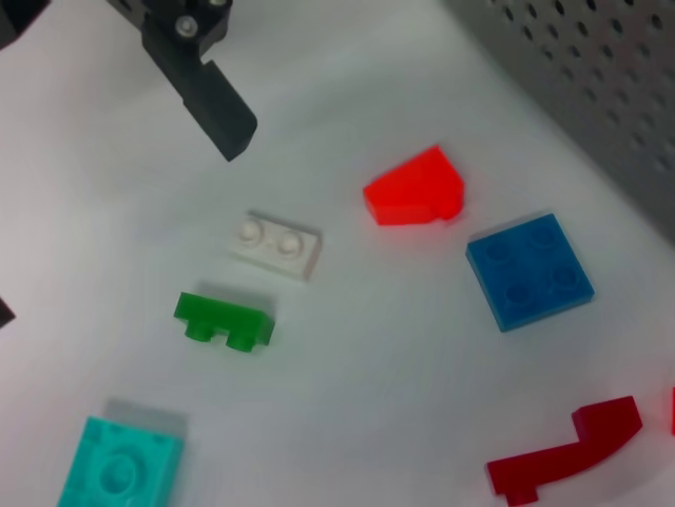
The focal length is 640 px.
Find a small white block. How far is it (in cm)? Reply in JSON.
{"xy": [287, 250], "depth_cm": 23.0}
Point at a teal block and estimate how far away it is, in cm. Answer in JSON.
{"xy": [124, 465], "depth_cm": 20.8}
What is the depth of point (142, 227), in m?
0.25
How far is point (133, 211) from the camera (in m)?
0.25
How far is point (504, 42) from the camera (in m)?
0.23
